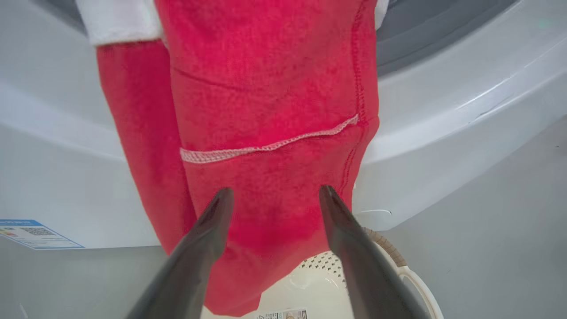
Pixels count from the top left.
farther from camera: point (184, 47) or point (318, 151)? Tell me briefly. When point (184, 47) and point (318, 151) are compared by camera distance, the farther is point (318, 151).
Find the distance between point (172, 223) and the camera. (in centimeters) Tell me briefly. Point (172, 223) lies at roughly 12.3 centimeters from the camera.
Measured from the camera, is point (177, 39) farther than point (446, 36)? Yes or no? No.
